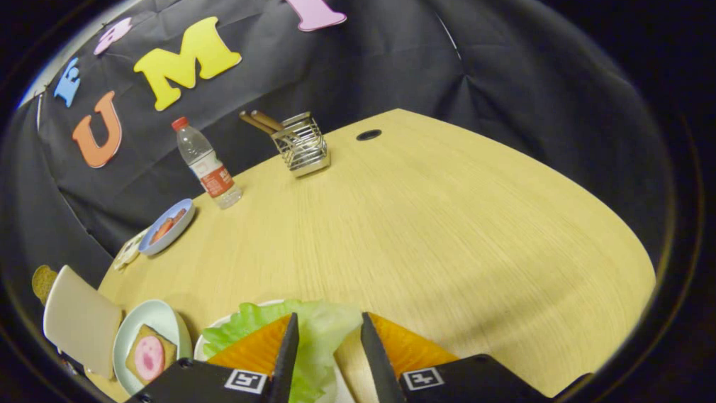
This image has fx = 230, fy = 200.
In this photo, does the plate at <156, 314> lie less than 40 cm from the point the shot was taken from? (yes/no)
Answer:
yes
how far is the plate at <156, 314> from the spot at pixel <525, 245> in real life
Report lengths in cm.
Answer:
~44.7 cm
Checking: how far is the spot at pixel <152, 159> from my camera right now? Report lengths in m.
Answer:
~0.563 m
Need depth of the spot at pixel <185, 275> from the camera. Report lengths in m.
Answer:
~0.268 m
